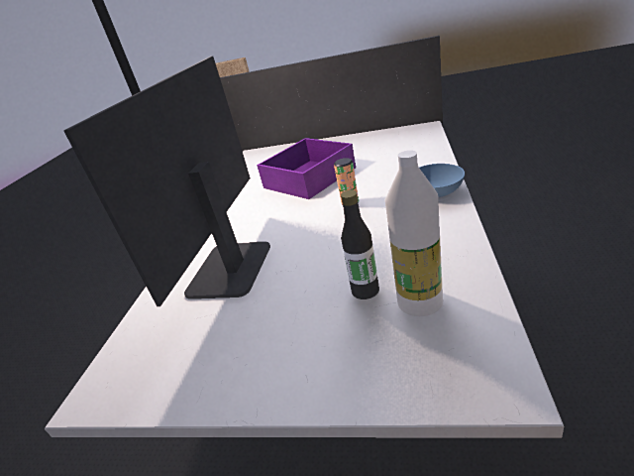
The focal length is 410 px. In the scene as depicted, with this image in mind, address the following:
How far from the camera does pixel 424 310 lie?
778mm

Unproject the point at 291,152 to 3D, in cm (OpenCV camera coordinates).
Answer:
(-9.1, -30.8, 149.1)

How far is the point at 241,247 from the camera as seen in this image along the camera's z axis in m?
1.114

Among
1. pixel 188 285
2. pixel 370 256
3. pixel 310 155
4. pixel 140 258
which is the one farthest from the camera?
pixel 310 155

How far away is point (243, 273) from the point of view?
100.9cm

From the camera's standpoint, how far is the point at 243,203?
1.370 meters

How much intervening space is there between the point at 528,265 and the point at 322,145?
1172 millimetres

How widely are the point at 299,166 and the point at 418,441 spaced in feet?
3.362

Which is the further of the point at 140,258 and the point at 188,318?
the point at 188,318

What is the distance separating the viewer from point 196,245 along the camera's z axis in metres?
0.897

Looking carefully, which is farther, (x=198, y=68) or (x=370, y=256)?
(x=198, y=68)

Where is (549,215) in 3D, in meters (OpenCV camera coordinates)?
(1.258, -0.121, 2.243)

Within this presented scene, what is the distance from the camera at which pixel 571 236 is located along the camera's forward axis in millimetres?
2059

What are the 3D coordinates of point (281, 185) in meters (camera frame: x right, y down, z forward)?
(-0.115, -0.171, 1.360)

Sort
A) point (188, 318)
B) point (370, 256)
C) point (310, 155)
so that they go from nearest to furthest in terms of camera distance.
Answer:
point (370, 256) < point (188, 318) < point (310, 155)

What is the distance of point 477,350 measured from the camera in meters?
0.695

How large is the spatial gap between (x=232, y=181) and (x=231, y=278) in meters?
0.260

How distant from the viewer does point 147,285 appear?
0.737 m

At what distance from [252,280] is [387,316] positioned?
0.343m

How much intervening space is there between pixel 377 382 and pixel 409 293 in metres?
0.173

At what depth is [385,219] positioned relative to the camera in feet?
3.633

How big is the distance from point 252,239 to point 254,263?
0.454 feet

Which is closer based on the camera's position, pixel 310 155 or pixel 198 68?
pixel 198 68
